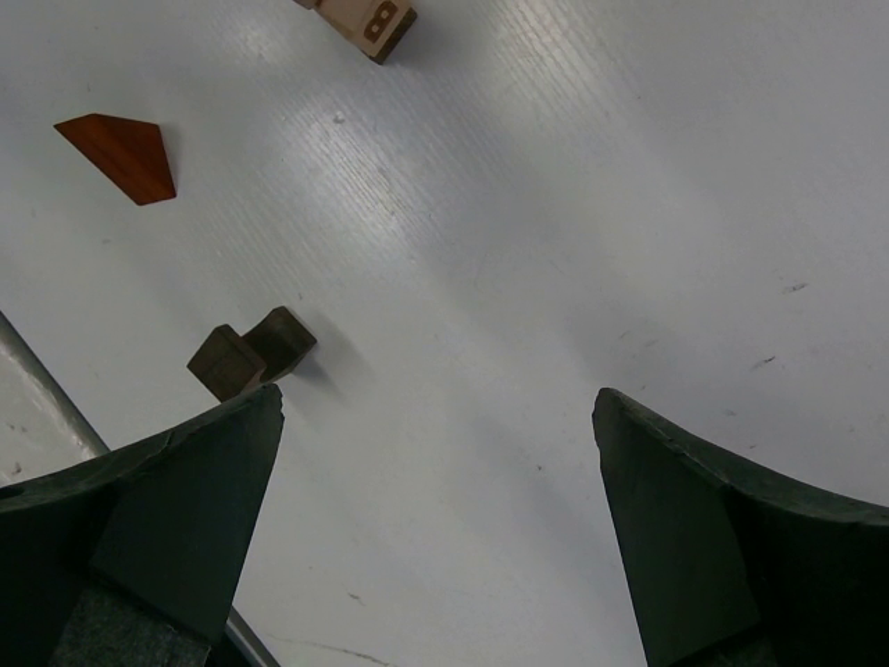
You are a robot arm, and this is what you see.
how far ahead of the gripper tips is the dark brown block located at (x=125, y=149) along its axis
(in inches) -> 7.0 inches.
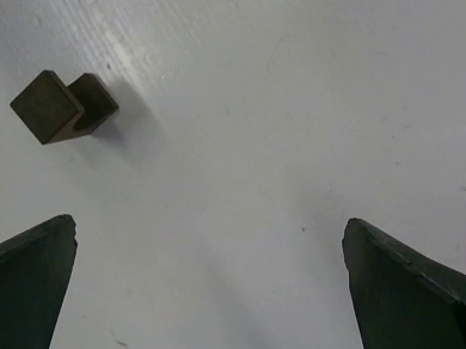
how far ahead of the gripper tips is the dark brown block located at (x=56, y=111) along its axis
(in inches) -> 4.1 inches.
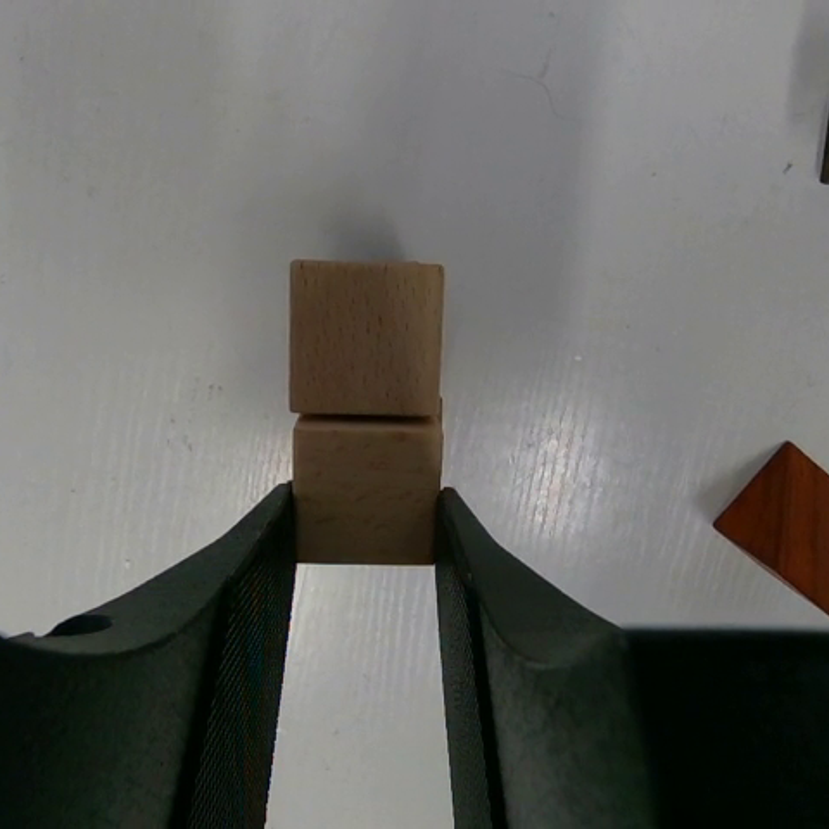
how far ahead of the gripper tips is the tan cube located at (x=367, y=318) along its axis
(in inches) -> 0.8 inches.
